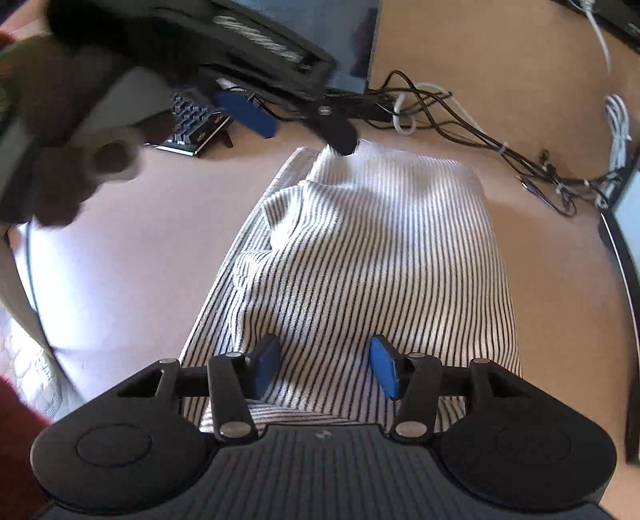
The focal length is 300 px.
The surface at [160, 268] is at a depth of 21.4 centimetres.
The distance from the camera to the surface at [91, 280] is 20.1 centimetres.
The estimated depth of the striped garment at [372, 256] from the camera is 15.6 centimetres.
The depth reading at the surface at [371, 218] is 17.2 centimetres.
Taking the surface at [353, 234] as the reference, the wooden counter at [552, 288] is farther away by 6.2 centimetres.
